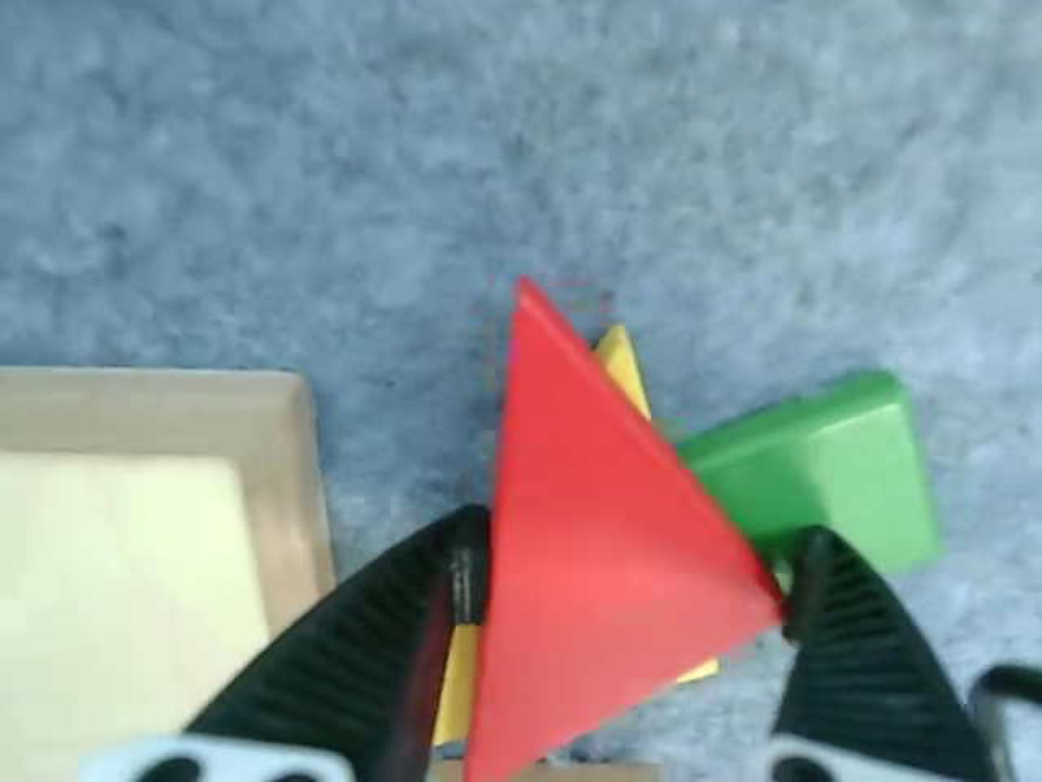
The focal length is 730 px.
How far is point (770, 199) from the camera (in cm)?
10.0
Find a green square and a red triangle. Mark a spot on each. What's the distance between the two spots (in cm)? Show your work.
Green square: pixel (831, 460), depth: about 11.0 cm
Red triangle: pixel (627, 582), depth: about 10.9 cm
Gap in the image plane: about 3.5 cm
Depth gap = 11.0 - 10.9 = 0.1 cm
Distance = sqrt(gap in the image plane^2 + depth gap^2) = sqrt(3.5^2 + 0.1^2) = 3.5 cm
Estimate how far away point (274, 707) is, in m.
0.080
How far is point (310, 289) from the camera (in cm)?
10.7
